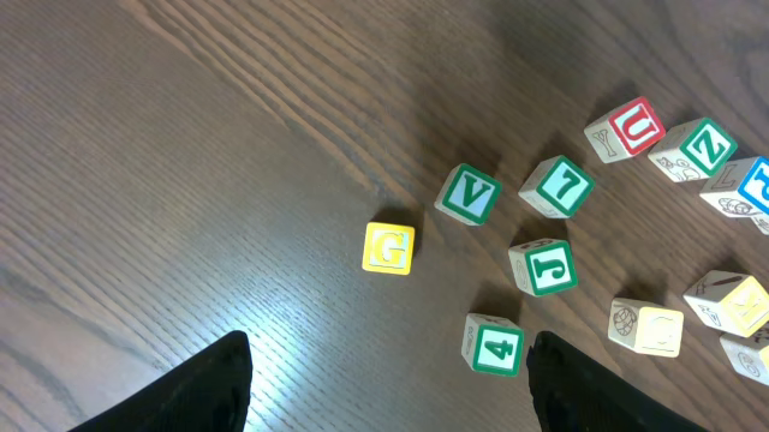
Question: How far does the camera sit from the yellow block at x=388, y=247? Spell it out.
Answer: Twenty-four centimetres.

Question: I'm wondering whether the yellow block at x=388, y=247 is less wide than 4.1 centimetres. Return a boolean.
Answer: True

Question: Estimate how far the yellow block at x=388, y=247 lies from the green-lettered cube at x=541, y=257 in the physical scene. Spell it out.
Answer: Ten centimetres.

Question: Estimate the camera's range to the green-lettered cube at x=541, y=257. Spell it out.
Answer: Twenty-five centimetres.

